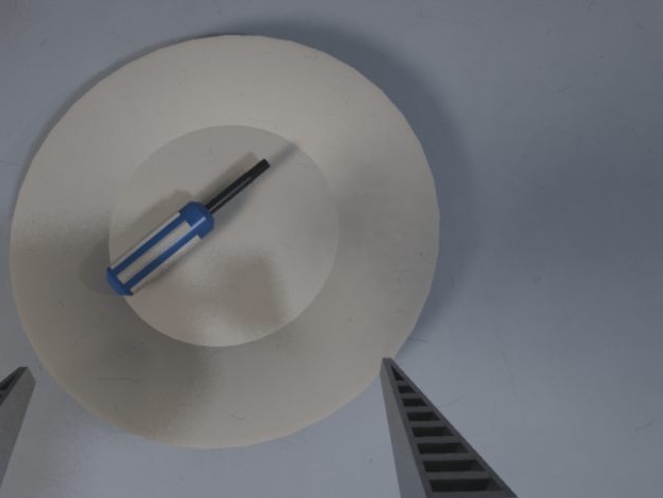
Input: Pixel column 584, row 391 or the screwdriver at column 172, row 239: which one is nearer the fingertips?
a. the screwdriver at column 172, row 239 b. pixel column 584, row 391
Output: a
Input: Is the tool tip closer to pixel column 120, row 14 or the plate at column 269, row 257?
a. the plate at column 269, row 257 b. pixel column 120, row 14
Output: a
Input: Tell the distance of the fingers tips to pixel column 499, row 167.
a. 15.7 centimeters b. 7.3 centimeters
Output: a
